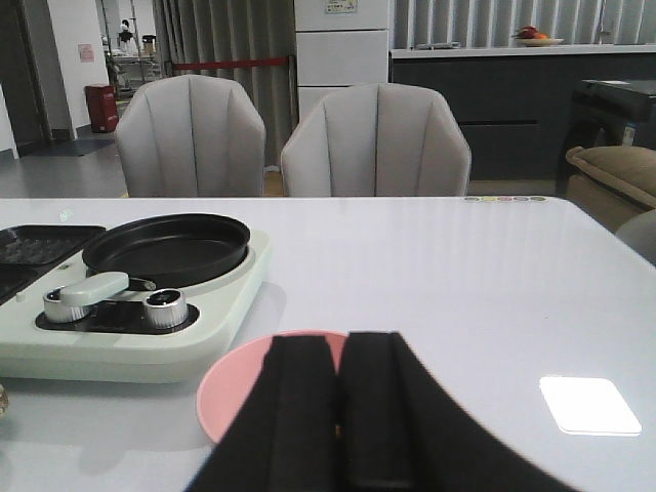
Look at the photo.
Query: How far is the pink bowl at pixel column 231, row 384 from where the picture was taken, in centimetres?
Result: In this image, the depth of the pink bowl at pixel column 231, row 384 is roughly 35.2 centimetres.
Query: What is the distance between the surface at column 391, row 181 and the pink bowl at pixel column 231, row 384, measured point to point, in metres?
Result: Straight-line distance, the surface at column 391, row 181 to the pink bowl at pixel column 231, row 384: 1.047 metres.
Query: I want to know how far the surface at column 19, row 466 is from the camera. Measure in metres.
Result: From where the picture was taken, the surface at column 19, row 466 is about 0.347 metres away.
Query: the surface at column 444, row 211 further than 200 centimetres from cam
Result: No.
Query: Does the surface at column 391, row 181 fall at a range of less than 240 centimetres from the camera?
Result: Yes.
